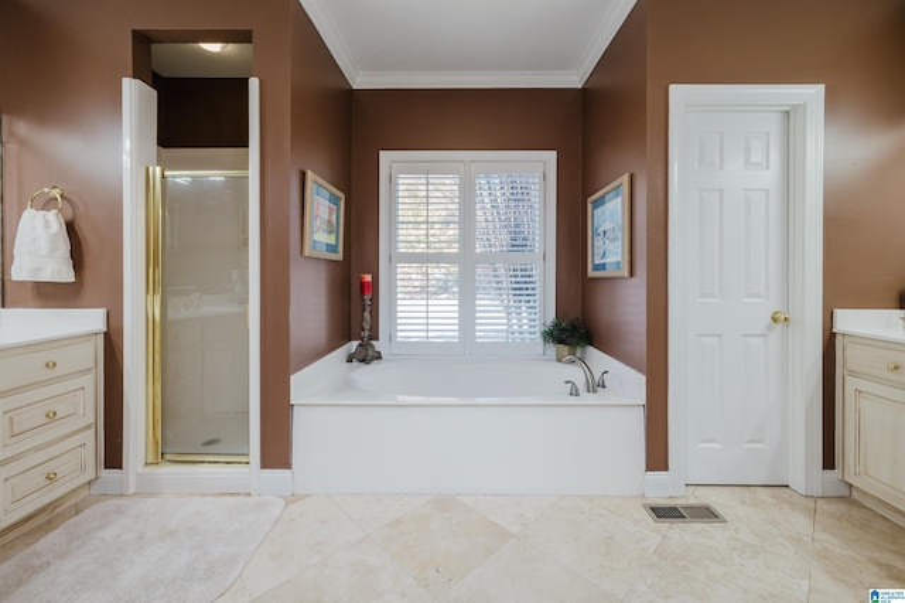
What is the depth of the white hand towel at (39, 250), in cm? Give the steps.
Opposite edges: (42, 210), (42, 282)
Actual span ≈ 34.4 cm
Span in pixels = 282 − 210 = 72 px
Focal length ≈ 430 px
Depth = focal length × actual span / span in pixels = 430 × 34.4 / 72 = 205.4 cm
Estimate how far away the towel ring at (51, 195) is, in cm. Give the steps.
Opposite edges: (27, 203), (62, 204)
Actual span ≈ 17.9 cm
Span in pixels = √((62 − 27)² + (204 − 203)²) = 35 px
Depth = focal length × actual span / span in pixels = 430 × 17.9 / 35 = 219.9 cm
